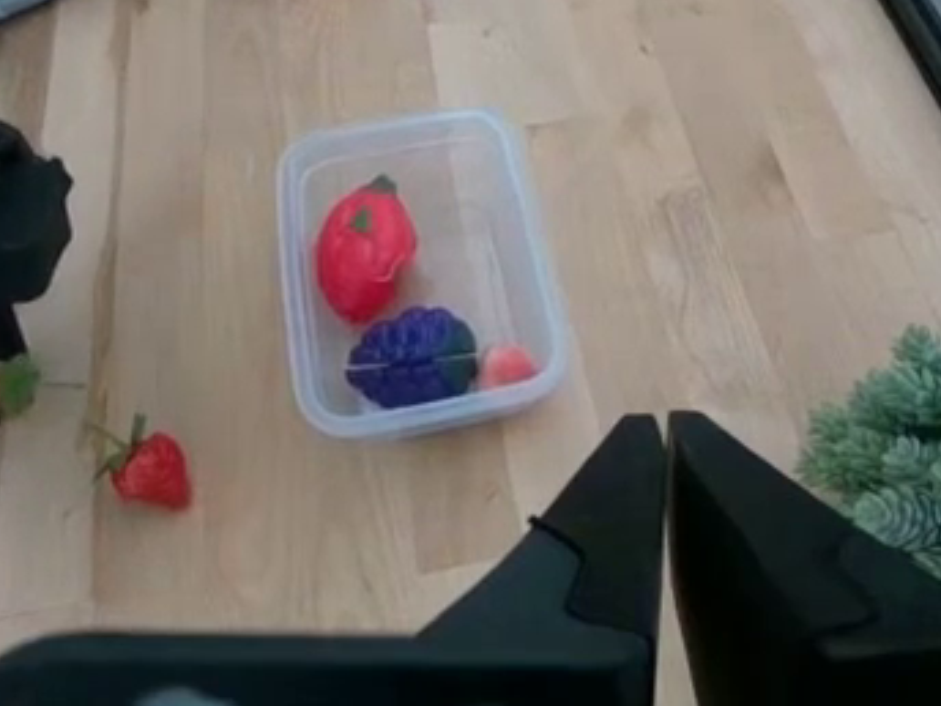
Suppose the camera were aimed squarely at the red fruit at 365,250. Which way, right or left, should it pan to center the small strawberry at 146,461? -> Left
Which border of the image, right or left, is farther from the small strawberry at 146,461? -> Right
In top-left-origin pixel coordinates, would checking whether the y of the small strawberry at 146,461 is below the y of the red fruit at 365,250 numerically return true? -> No
